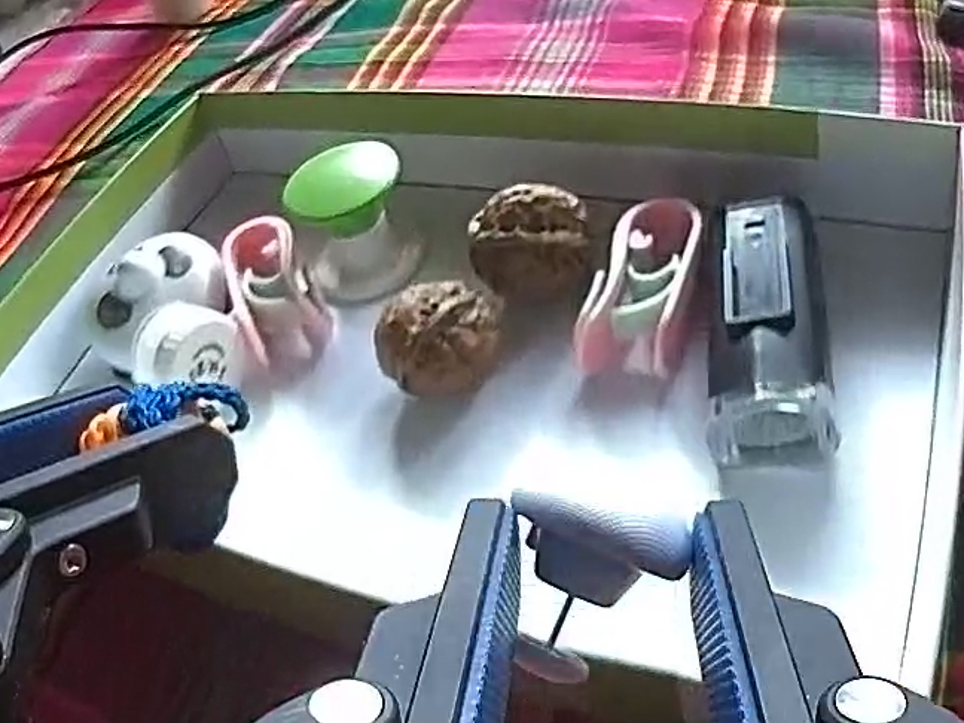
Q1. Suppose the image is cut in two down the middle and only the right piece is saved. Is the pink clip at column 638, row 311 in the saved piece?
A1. yes

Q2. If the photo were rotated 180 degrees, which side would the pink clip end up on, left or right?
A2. left

